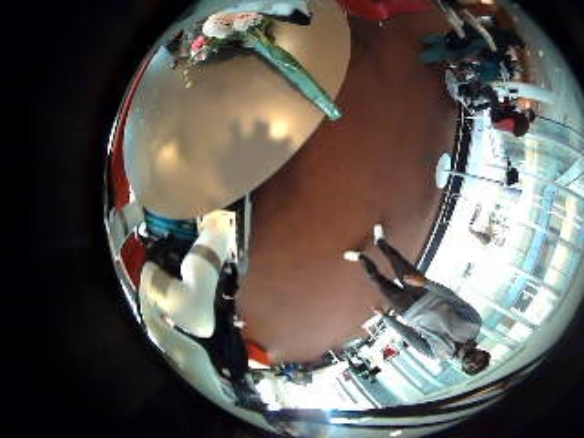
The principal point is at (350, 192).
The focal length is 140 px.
Where along the depth axis is pixel column 440, row 172, counting from the camera?
=> 197.9 cm
Tell me the distance between the camera and pixel column 325, row 276.
=> 146.1 cm
Can you measure pixel column 280, row 241 to pixel column 325, row 276?
=> 74.0 cm
